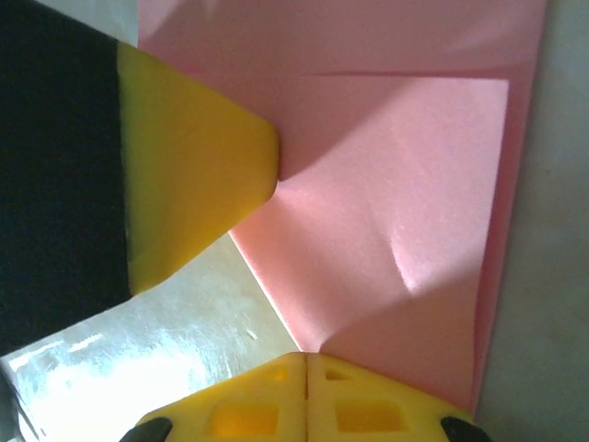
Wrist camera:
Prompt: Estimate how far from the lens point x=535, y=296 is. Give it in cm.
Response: 6.2 centimeters.

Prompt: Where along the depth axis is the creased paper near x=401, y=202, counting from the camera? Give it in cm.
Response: 7.3 centimeters.

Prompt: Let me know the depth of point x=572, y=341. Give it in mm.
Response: 60 millimeters.

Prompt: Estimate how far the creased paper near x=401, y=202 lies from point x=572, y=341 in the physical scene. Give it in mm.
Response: 33 millimeters.

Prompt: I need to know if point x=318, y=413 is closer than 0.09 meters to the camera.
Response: Yep.

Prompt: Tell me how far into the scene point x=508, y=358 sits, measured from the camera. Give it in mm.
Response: 67 millimeters.

